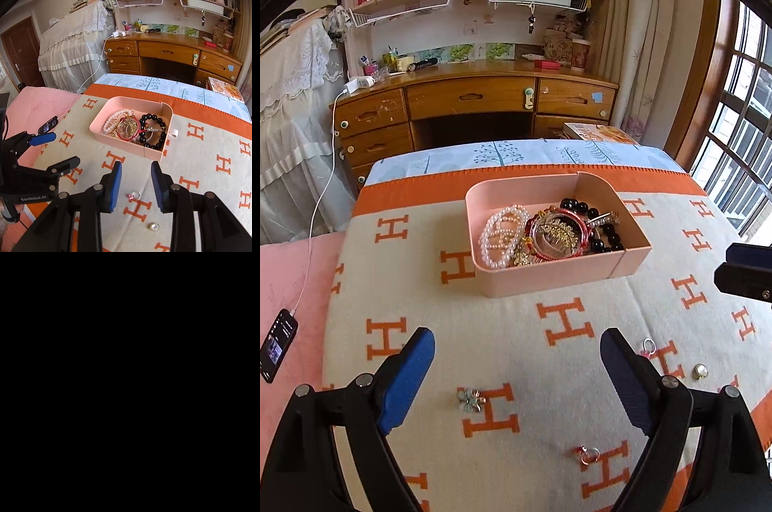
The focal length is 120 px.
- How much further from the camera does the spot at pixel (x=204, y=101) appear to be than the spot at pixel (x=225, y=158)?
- 12.4 cm
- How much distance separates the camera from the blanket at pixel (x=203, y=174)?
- 20.0 cm
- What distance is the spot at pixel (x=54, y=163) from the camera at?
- 28.0 cm
